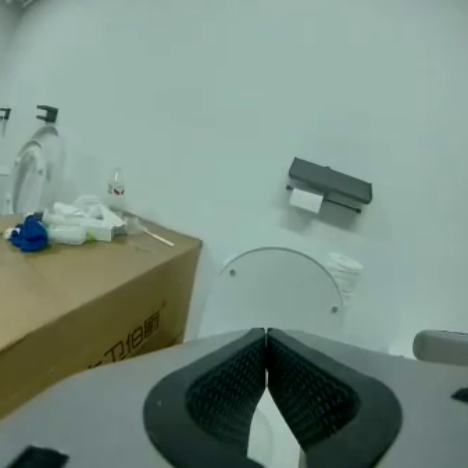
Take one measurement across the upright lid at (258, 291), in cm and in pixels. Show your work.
True span ≈ 33.0 cm
Edges: (210, 292), (338, 290)
Span in the image = √((338 − 210)² + (292 − 290)²) = 128 px
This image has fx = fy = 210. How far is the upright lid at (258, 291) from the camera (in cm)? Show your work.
Distance from the camera = focal length × true span / span in the image = 210 × 33.0 / 128 = 54.1 cm
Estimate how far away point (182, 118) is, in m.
0.78
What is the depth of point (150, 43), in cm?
75.4
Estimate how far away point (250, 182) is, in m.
0.78
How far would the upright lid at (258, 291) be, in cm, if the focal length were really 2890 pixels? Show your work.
Distance from the camera = focal length × true span / span in the image = 2890 × 33.0 / 128 = 745.1 cm
